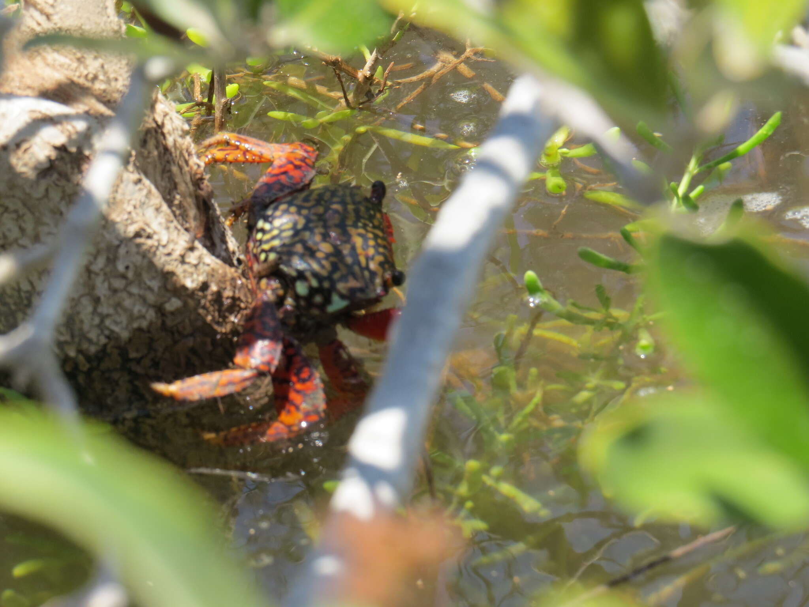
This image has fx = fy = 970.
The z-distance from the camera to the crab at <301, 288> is 27.0 cm.
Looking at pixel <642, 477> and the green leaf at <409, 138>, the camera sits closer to pixel <642, 477>.
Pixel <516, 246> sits 28.2 cm from the camera.
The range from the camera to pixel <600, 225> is 28.4 cm.
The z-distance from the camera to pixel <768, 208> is 27.5 cm.
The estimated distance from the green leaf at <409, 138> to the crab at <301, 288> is 6.6 cm.
